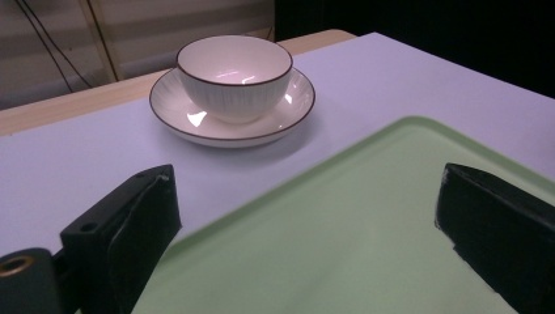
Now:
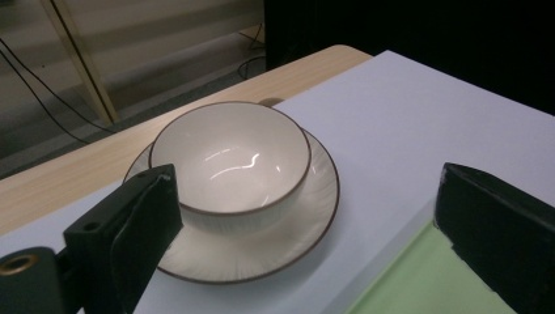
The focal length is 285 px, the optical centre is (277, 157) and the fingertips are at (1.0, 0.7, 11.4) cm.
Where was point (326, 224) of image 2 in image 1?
[303, 115]
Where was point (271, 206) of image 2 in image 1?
[259, 84]
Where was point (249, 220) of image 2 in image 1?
[244, 93]
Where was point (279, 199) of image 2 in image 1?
[265, 81]
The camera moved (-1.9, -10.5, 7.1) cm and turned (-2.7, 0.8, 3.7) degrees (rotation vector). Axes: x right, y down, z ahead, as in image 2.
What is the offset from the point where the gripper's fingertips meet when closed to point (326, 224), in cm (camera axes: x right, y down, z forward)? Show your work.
Same point in image 1: (303, 115)
Lens distortion: small
With the camera's turn undone = (303, 115) rotated by (2.7, -0.8, -3.7) degrees = (296, 100)
Disparity in y = 100 - 224 = -124 px
Pixels from centre = 100 - 157 = -57 px
Depth = (focal length * move down - pixels from centre * move ahead) / disparity = (285 * (-10.5) - (-57) * 7.1) / (-124) = (-2992.5 - (-404.7)) / (-124) = -2587.8 / (-124) = 20.9 cm
Right of the camera = (x - centre x) * depth / focal length = (326 - 277) * 20.9 / 285 = 3.6 cm
Down from the camera = (y - centre y) * depth / focal length = (224 - 157) * 20.9 / 285 = 4.9 cm
From the fingertips = (right, down, depth) - fingertips = (3.6, 4.9, 20.9) - (1.0, 0.7, 11.4) = (2.6, 4.2, 9.5) cm
Between the fingers? no
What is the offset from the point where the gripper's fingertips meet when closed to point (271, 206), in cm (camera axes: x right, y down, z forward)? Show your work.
Same point in image 1: (259, 84)
Lens distortion: small
With the camera's turn undone = (259, 84) rotated by (2.7, -0.8, -3.7) degrees = (250, 71)
Disparity in y = 71 - 206 = -135 px
Pixels from centre = 71 - 157 = -86 px
Depth = (focal length * move down - pixels from centre * move ahead) / disparity = (285 * (-10.5) - (-86) * 7.1) / (-135) = (-2992.5 - (-610.6)) / (-135) = -2381.9 / (-135) = 17.6 cm
Right of the camera = (x - centre x) * depth / focal length = (271 - 277) * 17.6 / 285 = -0.4 cm
Down from the camera = (y - centre y) * depth / focal length = (206 - 157) * 17.6 / 285 = 3.0 cm
From the fingertips = (right, down, depth) - fingertips = (-0.4, 3.0, 17.6) - (1.0, 0.7, 11.4) = (-1.4, 2.3, 6.2) cm
Between the fingers? no
